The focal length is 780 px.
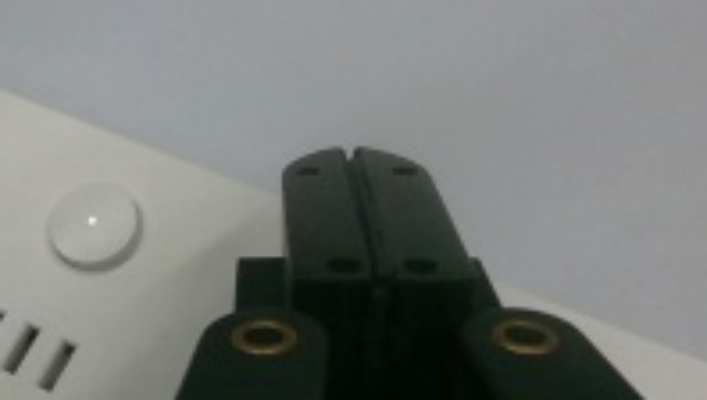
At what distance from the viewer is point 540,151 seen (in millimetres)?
169

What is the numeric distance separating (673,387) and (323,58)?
103 millimetres

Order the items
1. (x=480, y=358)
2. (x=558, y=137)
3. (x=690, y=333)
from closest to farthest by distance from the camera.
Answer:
(x=480, y=358)
(x=690, y=333)
(x=558, y=137)

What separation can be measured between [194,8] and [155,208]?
0.256ft

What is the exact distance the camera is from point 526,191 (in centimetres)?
16.5

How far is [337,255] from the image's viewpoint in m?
0.086

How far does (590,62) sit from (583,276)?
5.3cm

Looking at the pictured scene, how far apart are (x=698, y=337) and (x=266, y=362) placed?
10.9 cm

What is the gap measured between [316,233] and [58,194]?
5.4 cm

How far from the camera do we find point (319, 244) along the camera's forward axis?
0.088m

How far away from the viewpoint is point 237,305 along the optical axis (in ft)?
0.291

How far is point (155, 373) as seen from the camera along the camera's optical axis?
109 millimetres

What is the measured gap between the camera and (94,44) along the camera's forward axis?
7.04 inches

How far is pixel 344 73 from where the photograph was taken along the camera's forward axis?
0.581 ft

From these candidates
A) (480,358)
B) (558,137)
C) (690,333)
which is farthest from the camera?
(558,137)

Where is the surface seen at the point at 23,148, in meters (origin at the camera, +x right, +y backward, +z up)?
(-0.055, -0.127, 0.009)

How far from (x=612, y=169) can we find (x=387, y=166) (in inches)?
3.01

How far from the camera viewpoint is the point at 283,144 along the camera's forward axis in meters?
0.168

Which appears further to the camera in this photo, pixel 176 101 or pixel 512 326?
pixel 176 101

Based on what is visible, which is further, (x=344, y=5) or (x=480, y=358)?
(x=344, y=5)

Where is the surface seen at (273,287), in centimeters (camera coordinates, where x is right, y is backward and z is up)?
(-1.0, -9.0, -1.0)

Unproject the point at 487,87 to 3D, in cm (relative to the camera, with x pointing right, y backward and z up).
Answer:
(2.9, -17.7, 2.5)

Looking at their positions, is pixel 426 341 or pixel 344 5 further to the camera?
pixel 344 5
